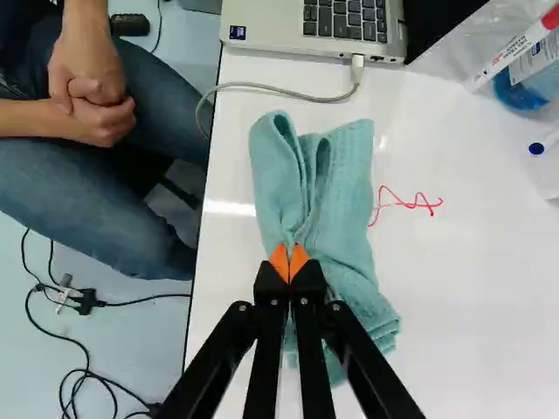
distance from camera to the point at (x=478, y=94), in inches? Answer in a sentence.
The point at (x=478, y=94) has a depth from the camera of 10.5 in.

What depth would a depth sensor at the camera report for the point at (x=50, y=105), in inches? Answer in a sentence.
The point at (x=50, y=105) is at a depth of 12.1 in.

At what distance from the camera does the point at (x=516, y=72) appear, in inches? Answer in a sentence.
From the look of it, the point at (x=516, y=72) is 9.4 in from the camera.

From where the camera stands, is the point at (x=108, y=59) or the point at (x=322, y=243) closer? Answer in a sentence.
Between the point at (x=322, y=243) and the point at (x=108, y=59), the nearer to the camera turns out to be the point at (x=322, y=243).

I want to know how far the point at (x=50, y=105) is from the point at (x=348, y=262). Answer in inches. Answer in a sentence.
Measured point to point, the point at (x=50, y=105) and the point at (x=348, y=262) are 19.1 in apart.

How much distance lies between the point at (x=478, y=94) and the point at (x=108, y=59), point to point, in inches? Answer in a sentence.
The point at (x=478, y=94) and the point at (x=108, y=59) are 21.1 in apart.

If I'm looking through this camera, how far away is the point at (x=383, y=99), in inches? Answer in a sentence.
The camera depth at the point at (x=383, y=99) is 10.0 in.

